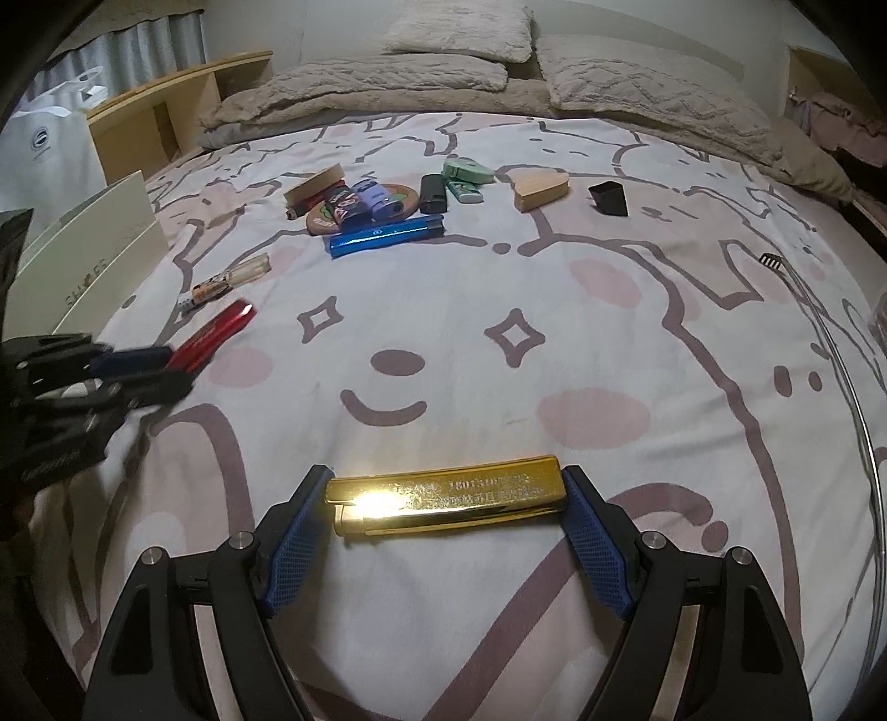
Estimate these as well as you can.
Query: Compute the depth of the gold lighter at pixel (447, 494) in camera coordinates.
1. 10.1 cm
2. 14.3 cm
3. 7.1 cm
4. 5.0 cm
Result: 1
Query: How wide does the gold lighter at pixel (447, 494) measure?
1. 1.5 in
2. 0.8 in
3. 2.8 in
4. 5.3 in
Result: 2
